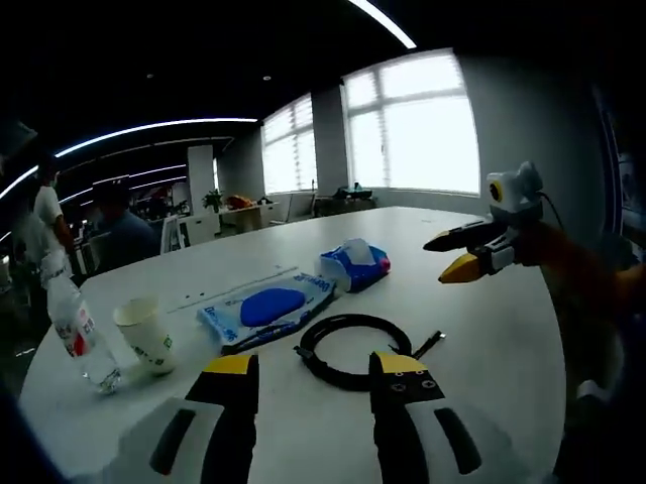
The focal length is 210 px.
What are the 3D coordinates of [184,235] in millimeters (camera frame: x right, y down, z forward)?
(-1900, -295, 2557)

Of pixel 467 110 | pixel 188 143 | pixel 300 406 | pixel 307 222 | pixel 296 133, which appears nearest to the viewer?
pixel 300 406

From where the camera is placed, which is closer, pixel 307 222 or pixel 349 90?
pixel 307 222

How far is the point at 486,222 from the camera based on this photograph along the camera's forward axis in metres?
0.235

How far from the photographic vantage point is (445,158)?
5.806ft

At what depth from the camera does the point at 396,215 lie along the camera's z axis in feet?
4.195

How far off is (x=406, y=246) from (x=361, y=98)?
267.8 centimetres

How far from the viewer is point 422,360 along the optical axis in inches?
7.92

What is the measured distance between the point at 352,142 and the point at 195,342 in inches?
116.51

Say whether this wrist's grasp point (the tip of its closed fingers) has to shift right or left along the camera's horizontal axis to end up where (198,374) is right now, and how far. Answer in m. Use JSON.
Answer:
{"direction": "left", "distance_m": 0.140}

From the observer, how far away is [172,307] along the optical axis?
1.122ft

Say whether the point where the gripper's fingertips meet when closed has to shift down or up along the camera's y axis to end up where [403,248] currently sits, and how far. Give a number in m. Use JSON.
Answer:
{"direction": "up", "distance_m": 0.074}

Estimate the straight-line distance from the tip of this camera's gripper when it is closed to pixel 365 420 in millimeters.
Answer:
103

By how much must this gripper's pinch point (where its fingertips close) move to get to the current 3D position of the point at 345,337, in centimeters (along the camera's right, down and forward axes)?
(3.6, 5.3, 13.6)

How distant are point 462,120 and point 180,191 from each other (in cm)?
640.4

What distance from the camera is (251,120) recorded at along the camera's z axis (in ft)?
12.285

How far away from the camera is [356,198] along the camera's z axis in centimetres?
230.3

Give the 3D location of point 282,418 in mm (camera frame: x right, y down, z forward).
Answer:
(-34, 145, 148)

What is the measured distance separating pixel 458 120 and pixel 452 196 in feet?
2.736

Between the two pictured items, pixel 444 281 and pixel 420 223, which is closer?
pixel 444 281

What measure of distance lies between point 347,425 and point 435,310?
0.226 meters

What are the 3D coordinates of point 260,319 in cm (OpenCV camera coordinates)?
(-8.3, 8.8, 28.6)

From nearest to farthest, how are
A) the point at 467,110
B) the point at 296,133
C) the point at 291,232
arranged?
the point at 291,232, the point at 467,110, the point at 296,133

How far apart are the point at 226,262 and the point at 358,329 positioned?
0.454 metres

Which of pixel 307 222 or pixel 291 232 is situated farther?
pixel 307 222

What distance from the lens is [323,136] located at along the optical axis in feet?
9.425

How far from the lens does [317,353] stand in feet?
0.770
